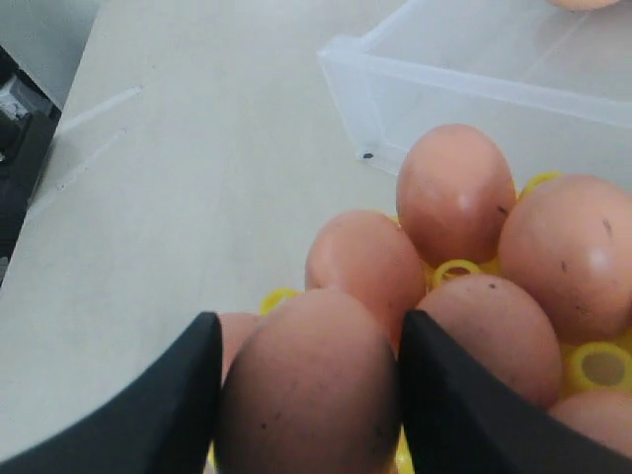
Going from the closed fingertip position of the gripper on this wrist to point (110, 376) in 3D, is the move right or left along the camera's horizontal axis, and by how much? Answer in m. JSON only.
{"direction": "left", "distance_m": 0.107}

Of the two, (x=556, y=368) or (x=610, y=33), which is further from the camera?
(x=610, y=33)

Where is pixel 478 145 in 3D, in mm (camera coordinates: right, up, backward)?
(58, 25, -172)

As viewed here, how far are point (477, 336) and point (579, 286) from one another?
1.41 inches

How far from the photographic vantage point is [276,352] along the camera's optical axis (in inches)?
3.73

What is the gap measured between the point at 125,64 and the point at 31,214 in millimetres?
239

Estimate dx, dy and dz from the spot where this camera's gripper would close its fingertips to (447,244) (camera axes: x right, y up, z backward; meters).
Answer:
(0.046, 0.023, -0.047)

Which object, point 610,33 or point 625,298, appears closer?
point 625,298

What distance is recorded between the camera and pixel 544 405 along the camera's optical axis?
11.2 cm

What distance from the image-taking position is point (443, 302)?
5.01 inches

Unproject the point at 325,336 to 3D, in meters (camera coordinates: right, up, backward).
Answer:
(0.002, -0.023, -0.096)

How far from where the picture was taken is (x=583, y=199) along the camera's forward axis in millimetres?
135

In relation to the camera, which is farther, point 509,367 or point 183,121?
point 183,121

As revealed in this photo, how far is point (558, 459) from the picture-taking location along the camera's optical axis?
6.4 centimetres

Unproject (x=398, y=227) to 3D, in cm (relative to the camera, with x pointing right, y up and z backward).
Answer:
(2.9, -0.3, -16.8)

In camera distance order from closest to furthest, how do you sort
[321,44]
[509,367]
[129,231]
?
[509,367] < [129,231] < [321,44]

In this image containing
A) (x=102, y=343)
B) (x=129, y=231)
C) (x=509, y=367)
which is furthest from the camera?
(x=129, y=231)

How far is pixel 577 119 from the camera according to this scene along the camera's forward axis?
0.169m

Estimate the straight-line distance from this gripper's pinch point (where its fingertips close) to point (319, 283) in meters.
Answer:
0.037

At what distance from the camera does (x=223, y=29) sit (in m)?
0.534

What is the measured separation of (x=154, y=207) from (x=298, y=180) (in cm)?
11.4

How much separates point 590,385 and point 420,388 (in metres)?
0.051

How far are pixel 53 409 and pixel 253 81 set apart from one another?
0.944 feet

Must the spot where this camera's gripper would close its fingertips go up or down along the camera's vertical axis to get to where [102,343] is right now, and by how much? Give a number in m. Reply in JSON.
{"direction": "down", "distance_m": 0.039}

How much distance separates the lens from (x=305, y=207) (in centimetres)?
28.9

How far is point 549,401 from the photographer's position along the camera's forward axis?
0.113m

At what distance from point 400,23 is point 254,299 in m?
0.168
